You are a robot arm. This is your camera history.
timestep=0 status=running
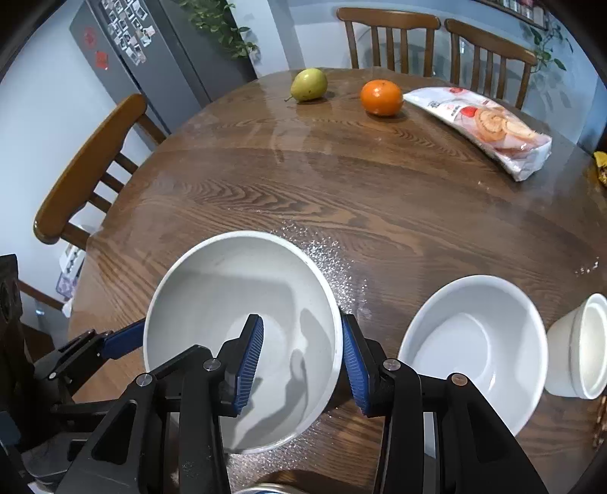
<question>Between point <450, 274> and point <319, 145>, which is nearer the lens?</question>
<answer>point <450, 274></answer>
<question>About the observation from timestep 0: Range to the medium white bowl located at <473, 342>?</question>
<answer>13.4cm</answer>
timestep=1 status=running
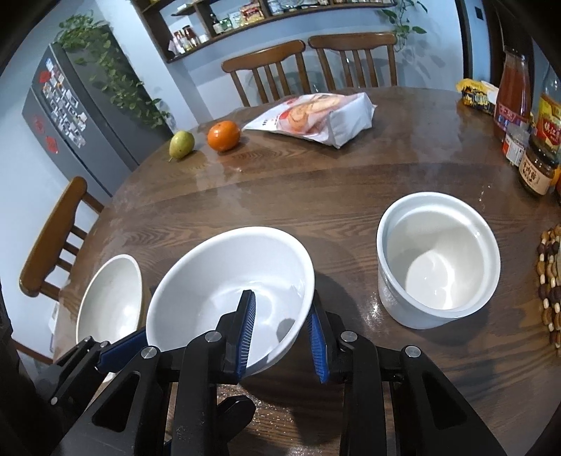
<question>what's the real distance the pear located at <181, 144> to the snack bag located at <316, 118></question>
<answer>29.8cm</answer>
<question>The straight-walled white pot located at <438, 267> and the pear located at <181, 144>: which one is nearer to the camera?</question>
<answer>the straight-walled white pot</answer>
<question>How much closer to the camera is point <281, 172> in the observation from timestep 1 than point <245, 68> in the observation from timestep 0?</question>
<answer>72.2cm</answer>
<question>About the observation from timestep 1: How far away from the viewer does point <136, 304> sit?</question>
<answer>21.2cm</answer>
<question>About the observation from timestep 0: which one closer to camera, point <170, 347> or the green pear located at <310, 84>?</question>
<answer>point <170, 347></answer>
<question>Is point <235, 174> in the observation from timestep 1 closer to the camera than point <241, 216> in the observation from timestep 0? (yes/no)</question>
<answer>no</answer>
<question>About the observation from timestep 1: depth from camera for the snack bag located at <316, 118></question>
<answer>24.2cm</answer>
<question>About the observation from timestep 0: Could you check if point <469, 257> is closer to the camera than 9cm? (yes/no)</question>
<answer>no</answer>
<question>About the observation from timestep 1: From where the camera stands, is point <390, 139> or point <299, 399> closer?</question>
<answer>point <299, 399></answer>
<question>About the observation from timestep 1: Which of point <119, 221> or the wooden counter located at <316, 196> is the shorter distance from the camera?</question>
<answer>the wooden counter located at <316, 196></answer>
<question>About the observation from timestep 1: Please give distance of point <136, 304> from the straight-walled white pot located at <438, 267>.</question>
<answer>31.4cm</answer>
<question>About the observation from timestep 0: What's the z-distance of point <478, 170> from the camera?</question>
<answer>20.3cm</answer>
